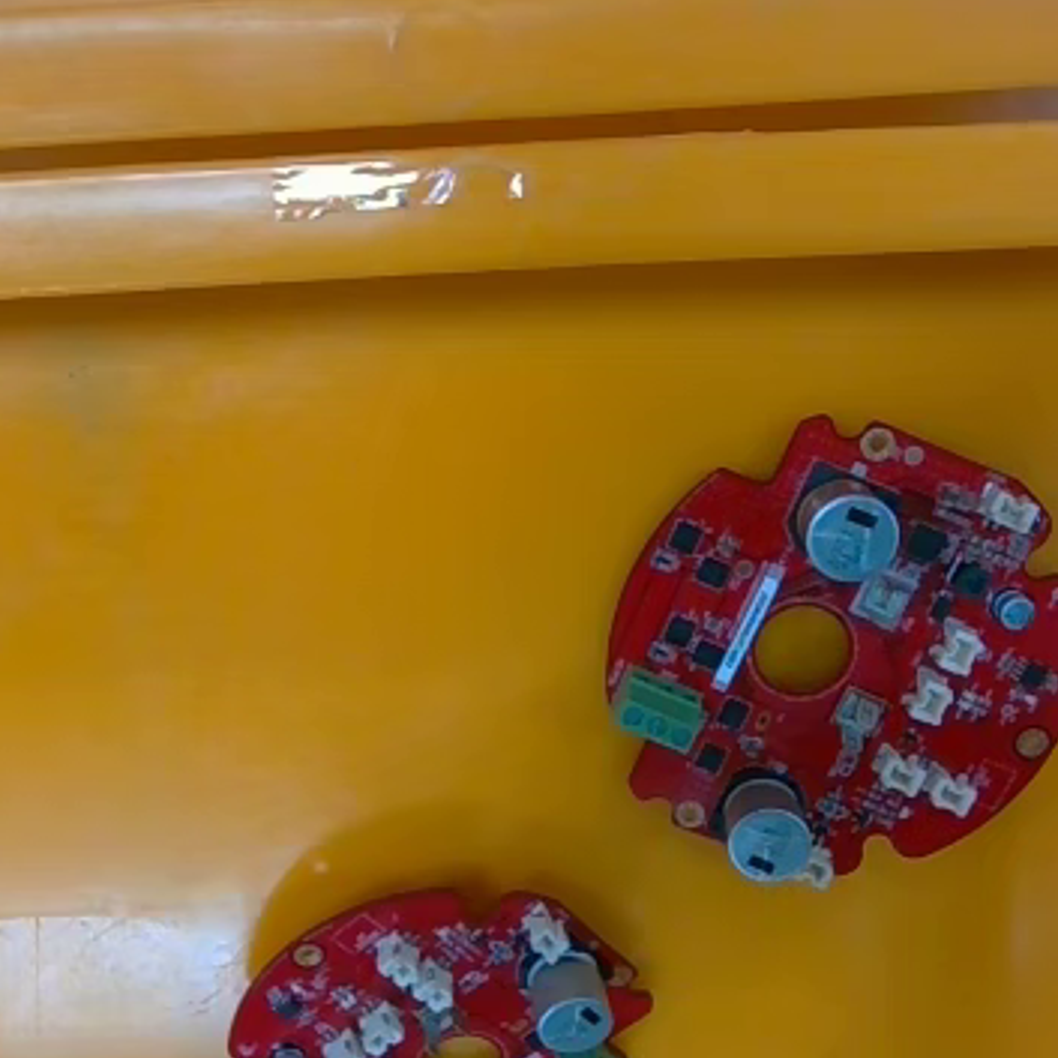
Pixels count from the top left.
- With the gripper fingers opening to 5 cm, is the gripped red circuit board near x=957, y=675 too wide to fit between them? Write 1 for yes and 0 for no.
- 1
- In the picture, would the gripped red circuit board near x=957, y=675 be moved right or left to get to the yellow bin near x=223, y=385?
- Left
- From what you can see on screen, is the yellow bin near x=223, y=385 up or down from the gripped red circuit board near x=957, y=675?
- Up
